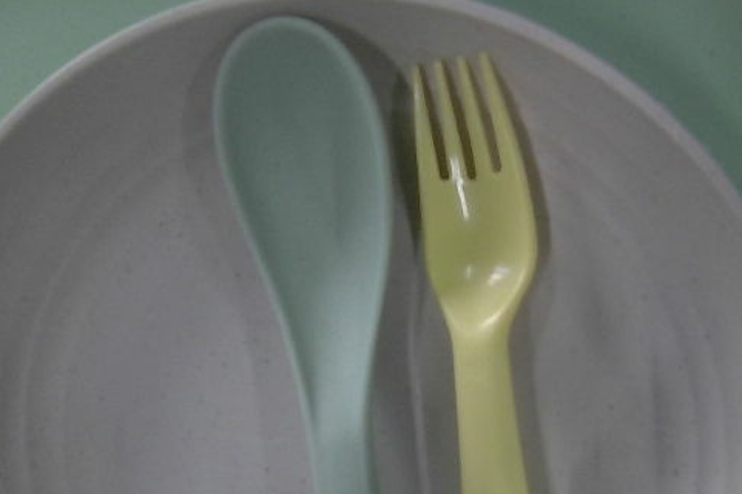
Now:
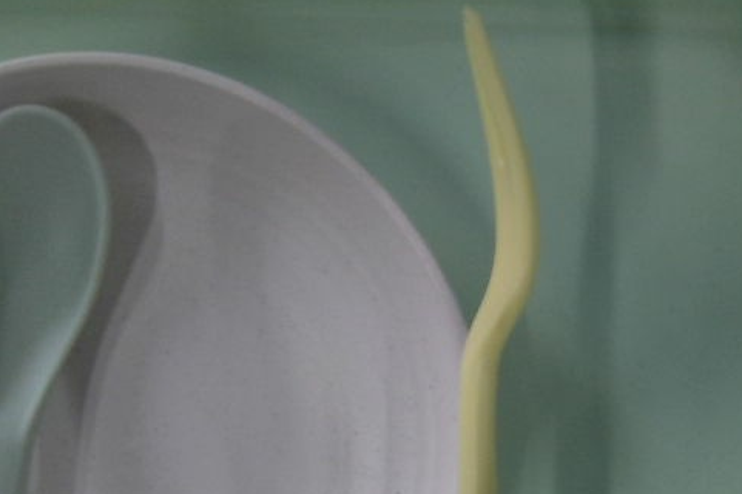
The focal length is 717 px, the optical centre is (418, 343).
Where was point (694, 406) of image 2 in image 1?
out of view
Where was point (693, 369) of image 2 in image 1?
out of view
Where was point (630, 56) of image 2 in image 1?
out of view
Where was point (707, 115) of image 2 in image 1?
out of view
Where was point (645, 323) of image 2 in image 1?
out of view
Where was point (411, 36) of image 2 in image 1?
out of view
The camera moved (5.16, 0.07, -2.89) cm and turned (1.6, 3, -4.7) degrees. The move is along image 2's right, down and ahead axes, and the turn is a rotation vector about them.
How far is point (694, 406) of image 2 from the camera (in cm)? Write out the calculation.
Match in image 1: out of view, so can't triangulate
Depth ≈ 19.2 cm
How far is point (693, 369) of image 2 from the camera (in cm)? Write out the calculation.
Match in image 1: out of view, so can't triangulate
Depth ≈ 19.1 cm
